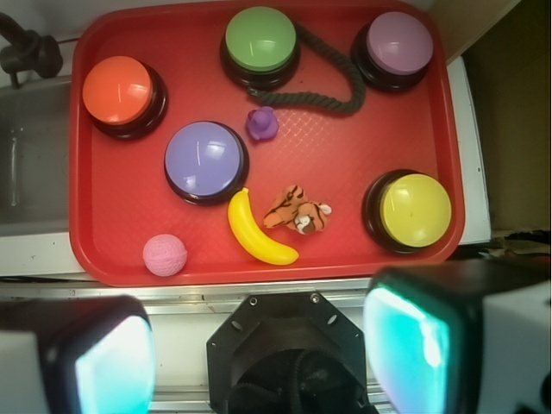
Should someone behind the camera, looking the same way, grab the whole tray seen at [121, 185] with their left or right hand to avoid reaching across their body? left
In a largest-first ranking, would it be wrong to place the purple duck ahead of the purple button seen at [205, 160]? yes
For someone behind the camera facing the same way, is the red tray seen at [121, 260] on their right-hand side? no
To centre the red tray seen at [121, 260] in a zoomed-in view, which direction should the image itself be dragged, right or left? right
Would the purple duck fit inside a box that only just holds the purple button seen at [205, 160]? yes
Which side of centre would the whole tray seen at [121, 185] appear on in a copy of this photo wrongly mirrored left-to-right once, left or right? right
